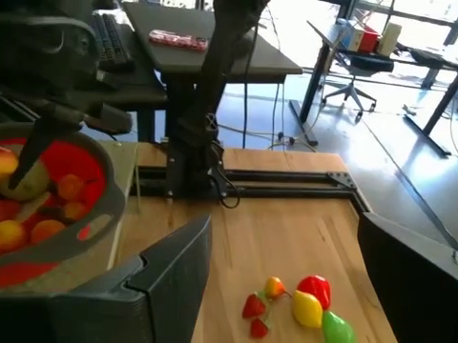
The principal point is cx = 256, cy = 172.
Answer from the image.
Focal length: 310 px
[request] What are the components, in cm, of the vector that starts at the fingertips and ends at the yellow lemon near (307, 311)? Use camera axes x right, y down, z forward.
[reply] (5.9, 19.3, 35.7)
